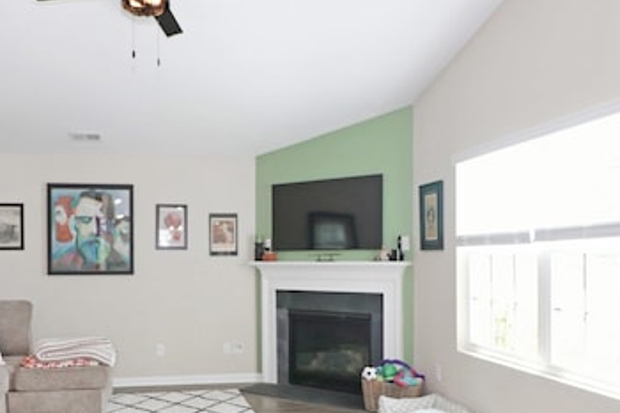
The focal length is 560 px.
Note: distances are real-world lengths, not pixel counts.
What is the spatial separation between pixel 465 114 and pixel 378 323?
2011 millimetres

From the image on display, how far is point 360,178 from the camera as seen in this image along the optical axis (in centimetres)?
541

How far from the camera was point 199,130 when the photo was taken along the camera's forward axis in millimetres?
5339

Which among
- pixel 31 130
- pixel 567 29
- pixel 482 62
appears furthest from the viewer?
pixel 31 130

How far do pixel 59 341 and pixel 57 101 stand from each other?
2.00m

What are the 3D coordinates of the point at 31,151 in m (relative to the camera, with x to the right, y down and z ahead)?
(-2.84, -0.56, 5.53)

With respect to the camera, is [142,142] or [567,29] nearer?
[567,29]

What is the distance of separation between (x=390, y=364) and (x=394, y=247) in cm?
106

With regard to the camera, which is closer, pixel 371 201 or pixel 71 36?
pixel 71 36

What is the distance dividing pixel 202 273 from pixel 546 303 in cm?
345

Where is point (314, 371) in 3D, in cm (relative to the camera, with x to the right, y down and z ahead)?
(3, 164, 552)

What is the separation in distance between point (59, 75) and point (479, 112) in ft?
10.2

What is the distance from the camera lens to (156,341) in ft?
18.6

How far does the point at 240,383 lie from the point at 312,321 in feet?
3.43

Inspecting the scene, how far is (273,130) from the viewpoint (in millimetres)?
5477

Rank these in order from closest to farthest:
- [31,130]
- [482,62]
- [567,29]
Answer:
[567,29] → [482,62] → [31,130]

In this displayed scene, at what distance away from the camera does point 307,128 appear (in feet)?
18.1

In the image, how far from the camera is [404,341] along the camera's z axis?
507cm

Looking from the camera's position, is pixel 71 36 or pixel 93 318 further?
pixel 93 318

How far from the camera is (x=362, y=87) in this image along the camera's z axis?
4762mm

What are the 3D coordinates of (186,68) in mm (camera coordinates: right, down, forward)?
(-943, -1038, 4278)

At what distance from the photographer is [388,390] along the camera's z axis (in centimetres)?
460

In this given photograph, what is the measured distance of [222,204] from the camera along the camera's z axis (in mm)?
5990
